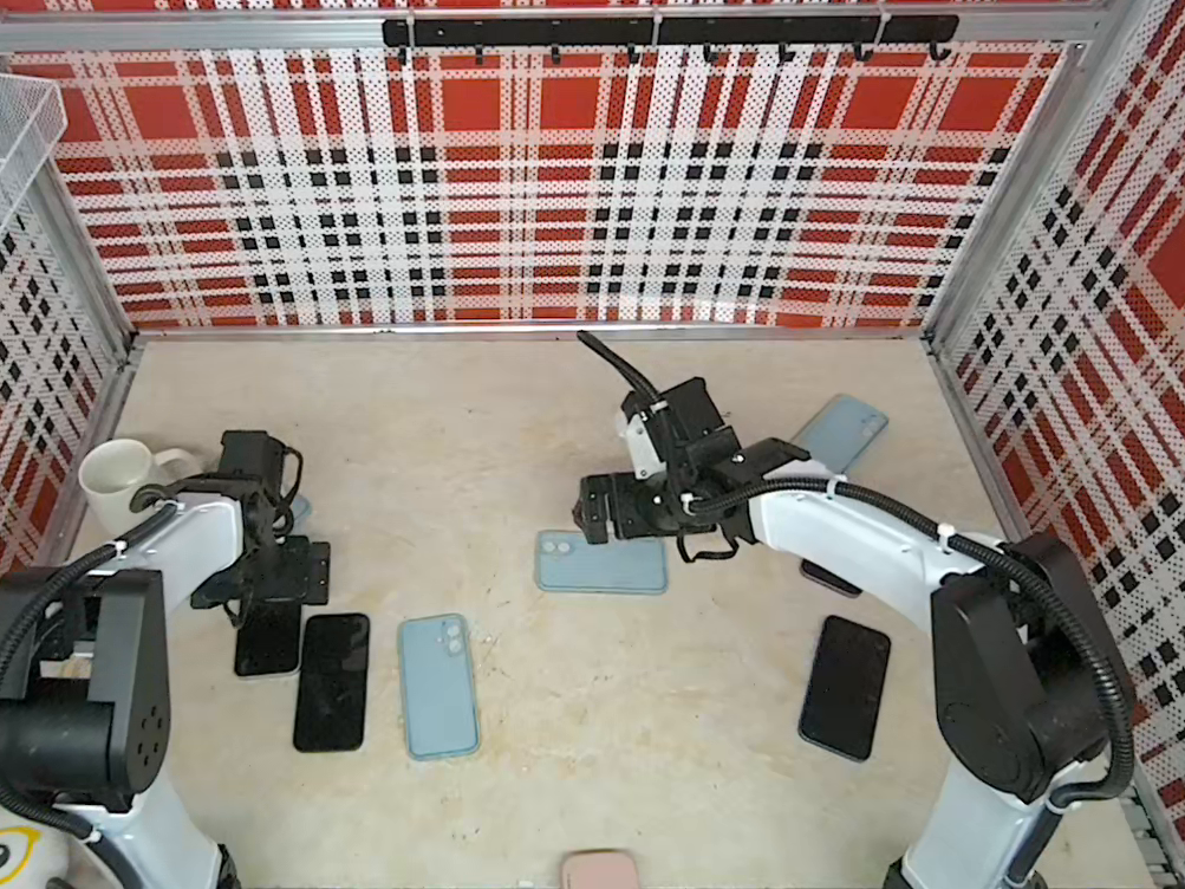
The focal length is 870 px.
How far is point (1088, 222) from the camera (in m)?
0.968
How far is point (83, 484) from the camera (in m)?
0.973
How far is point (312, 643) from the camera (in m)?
0.933
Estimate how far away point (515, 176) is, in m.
1.098
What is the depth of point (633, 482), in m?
0.846
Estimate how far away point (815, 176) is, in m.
1.093
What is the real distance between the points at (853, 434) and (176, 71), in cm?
92.8
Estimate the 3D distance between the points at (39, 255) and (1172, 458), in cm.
128.3
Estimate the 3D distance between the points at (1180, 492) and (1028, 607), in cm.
45.7
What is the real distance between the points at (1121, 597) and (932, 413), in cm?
31.0
